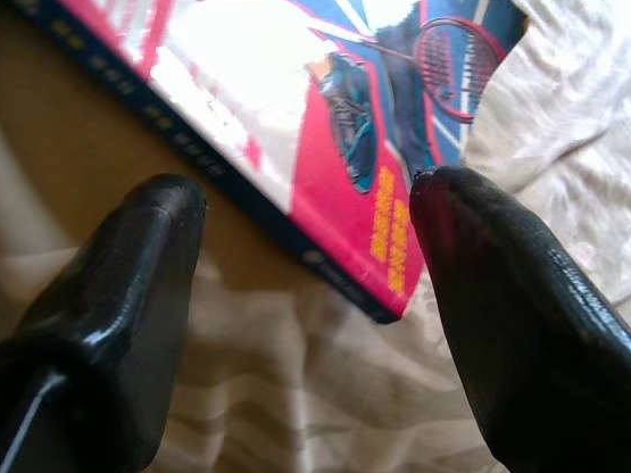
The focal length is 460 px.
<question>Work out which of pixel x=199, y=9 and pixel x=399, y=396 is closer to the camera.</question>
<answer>Pixel x=199, y=9 sits closer.</answer>
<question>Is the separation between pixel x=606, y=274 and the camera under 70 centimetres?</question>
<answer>yes</answer>
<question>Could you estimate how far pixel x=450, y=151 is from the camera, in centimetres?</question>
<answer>The depth is 16.1 centimetres.</answer>
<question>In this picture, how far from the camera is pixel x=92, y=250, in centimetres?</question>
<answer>Maybe 6.6 centimetres.</answer>
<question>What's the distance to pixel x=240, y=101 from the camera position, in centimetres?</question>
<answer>The depth is 10.3 centimetres.</answer>
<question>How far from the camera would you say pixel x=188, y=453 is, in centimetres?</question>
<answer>Looks like 12.9 centimetres.</answer>
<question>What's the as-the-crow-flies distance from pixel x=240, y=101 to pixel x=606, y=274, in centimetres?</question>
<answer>About 26.5 centimetres, straight-line.</answer>
